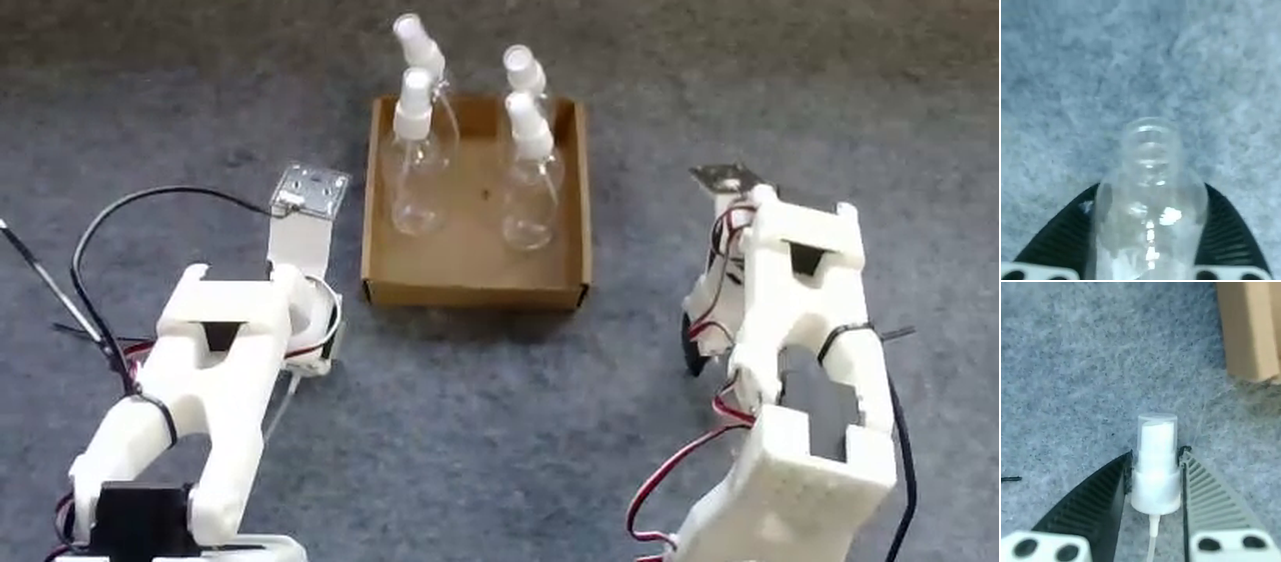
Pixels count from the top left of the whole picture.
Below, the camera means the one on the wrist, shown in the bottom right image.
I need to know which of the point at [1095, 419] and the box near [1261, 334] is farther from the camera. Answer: point at [1095, 419]
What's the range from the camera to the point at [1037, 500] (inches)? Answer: 5
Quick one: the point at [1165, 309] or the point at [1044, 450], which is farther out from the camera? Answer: point at [1044, 450]
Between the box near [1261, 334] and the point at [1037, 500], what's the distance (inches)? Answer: 5
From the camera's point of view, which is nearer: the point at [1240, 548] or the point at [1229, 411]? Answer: point at [1240, 548]
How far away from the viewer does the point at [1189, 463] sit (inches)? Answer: 4
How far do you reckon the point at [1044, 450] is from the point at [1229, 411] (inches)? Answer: 4
